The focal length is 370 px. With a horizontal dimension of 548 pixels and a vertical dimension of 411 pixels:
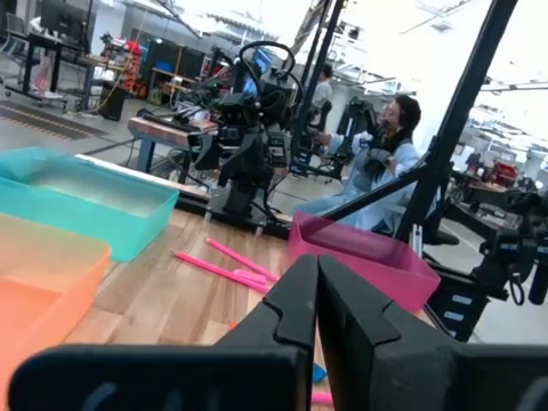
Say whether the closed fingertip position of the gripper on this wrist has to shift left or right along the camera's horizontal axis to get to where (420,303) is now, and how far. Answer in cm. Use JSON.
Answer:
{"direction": "right", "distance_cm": 24.1}

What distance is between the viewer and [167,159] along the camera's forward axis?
7.000 ft

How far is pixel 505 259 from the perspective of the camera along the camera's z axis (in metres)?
0.796

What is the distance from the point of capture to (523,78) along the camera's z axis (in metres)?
3.675

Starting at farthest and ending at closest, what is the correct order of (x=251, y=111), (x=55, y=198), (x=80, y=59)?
1. (x=80, y=59)
2. (x=251, y=111)
3. (x=55, y=198)

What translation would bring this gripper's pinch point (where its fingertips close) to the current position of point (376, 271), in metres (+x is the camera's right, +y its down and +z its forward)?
(0.158, 0.091, 0.508)

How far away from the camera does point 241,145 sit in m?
0.616

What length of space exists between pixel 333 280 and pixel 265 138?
1.799 ft

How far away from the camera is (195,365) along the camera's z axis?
1.39 inches

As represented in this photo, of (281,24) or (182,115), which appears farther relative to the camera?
(281,24)

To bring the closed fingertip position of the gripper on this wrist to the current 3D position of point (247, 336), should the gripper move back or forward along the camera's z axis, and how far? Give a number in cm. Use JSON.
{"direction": "back", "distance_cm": 4.7}

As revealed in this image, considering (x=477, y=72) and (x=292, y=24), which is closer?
(x=477, y=72)

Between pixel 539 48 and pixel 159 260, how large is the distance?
4472 millimetres

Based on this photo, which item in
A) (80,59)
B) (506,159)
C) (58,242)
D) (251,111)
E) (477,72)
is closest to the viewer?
(58,242)

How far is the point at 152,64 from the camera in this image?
14.258 feet

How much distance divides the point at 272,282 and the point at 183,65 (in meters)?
4.242

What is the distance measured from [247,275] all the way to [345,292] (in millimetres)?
500

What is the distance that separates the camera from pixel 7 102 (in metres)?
4.273

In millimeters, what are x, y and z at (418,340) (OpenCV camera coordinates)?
(24, 22, 59)

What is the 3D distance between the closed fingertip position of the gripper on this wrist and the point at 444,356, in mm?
68

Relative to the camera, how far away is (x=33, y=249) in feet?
1.313

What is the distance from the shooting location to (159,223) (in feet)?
1.917

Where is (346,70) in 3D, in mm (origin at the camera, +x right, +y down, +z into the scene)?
(849, -1579, 4294)

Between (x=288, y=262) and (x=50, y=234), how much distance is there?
0.394 m

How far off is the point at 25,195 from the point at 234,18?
4187 mm

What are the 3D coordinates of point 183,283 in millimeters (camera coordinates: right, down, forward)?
(-121, 105, 498)

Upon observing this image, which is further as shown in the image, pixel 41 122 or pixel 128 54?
pixel 128 54
